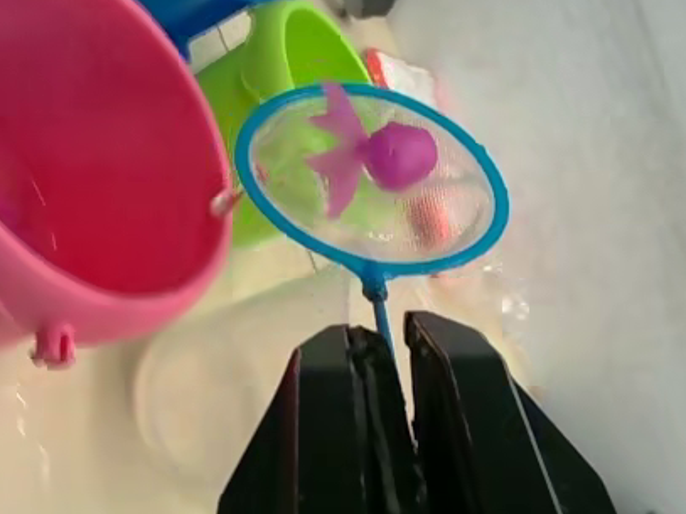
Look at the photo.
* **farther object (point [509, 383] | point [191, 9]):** point [191, 9]
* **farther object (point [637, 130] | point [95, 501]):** point [637, 130]
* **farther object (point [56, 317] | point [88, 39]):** point [88, 39]
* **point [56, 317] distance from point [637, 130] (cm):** 70.1
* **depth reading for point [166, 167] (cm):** 23.7
